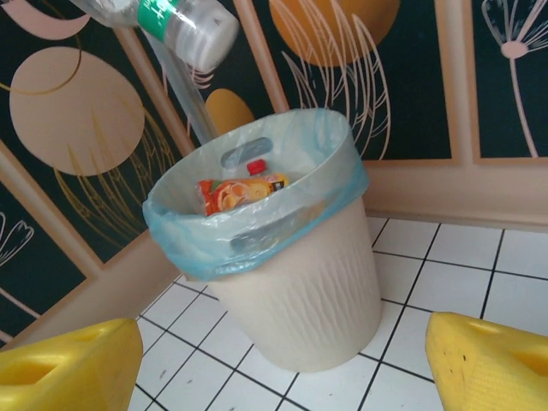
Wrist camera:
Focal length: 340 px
Query: More than 70 centimetres between the camera and the bin at 300,291? Return a boolean.
Result: False
Query: More than 31 centimetres between the camera and the surface at 76,103? Return a boolean.
Result: True
Query: More than 10 centimetres between the camera and the surface at 38,348? Return a boolean.
Result: False
Query: More than 80 centimetres between the camera and the surface at 502,166? Return a boolean.
Result: False
Query: More than 100 centimetres between the camera and the surface at 174,283? Return a boolean.
Result: False
